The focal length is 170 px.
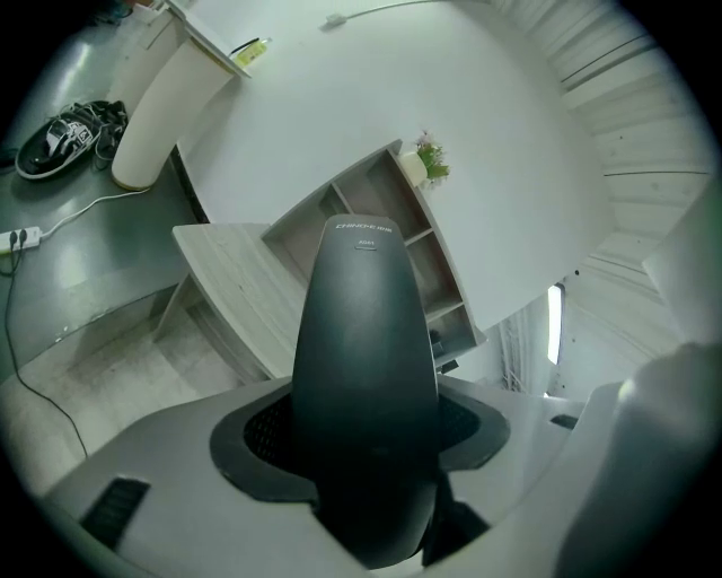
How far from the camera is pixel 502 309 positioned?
2.486 feet

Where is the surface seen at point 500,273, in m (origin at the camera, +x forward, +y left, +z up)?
(0.700, -0.682, 0.080)

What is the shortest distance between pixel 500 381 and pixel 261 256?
225.76 inches

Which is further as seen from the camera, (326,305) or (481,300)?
(481,300)

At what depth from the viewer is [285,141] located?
0.593m

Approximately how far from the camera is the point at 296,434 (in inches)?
2.49

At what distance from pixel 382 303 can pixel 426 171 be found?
2.026 ft

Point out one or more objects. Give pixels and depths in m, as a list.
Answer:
- dark grey telephone handset [366, 374]: 0.077 m
- table [243, 299]: 0.393 m

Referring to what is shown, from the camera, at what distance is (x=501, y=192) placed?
1.920ft

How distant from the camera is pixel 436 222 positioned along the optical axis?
64.8cm

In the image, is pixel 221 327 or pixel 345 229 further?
pixel 221 327

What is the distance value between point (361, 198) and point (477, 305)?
0.746 m

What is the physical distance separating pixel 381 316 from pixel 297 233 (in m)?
0.719

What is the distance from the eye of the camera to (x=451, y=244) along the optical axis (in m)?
0.681

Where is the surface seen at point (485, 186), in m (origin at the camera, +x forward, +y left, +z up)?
(0.587, -0.550, 0.457)

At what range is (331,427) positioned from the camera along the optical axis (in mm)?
65

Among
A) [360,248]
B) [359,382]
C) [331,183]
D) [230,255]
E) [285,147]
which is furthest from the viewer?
[285,147]

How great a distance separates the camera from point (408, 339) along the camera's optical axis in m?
0.086
